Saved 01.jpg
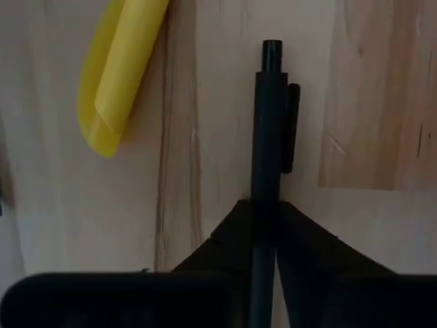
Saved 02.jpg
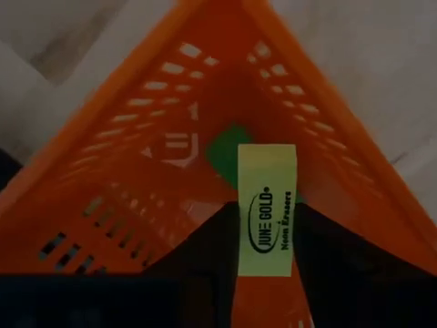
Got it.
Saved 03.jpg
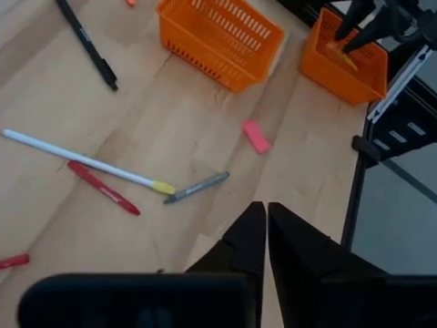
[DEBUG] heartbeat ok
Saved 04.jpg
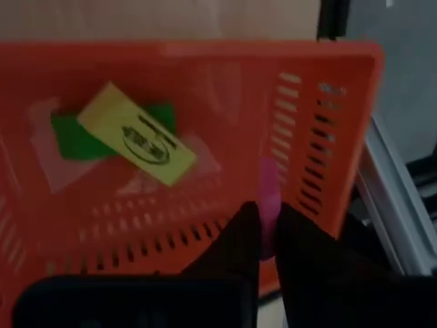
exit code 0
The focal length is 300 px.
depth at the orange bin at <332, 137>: 130mm
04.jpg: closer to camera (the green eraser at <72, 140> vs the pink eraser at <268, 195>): The pink eraser
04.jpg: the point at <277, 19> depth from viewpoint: 147mm
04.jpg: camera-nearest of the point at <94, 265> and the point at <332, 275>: The point at <332, 275>
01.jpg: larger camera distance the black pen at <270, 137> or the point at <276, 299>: The point at <276, 299>
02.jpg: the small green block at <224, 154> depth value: 132mm
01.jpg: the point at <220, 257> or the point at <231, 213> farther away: The point at <231, 213>
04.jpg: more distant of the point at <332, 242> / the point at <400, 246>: The point at <400, 246>
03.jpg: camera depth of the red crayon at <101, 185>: 314mm
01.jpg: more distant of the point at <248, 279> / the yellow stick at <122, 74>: The yellow stick at <122, 74>
